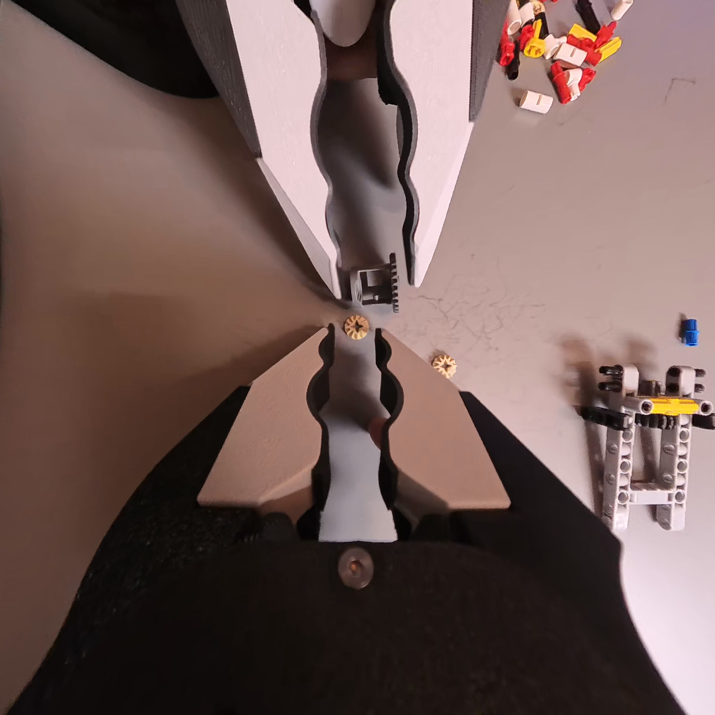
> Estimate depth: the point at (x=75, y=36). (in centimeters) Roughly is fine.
15 centimeters
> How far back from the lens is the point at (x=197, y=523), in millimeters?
59 millimeters
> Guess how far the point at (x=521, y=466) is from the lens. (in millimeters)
71 millimeters
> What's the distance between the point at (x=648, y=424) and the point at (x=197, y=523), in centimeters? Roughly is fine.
20 centimeters
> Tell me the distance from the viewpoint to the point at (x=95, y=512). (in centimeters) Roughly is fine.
14 centimeters
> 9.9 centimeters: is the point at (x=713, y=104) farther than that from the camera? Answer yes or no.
Yes
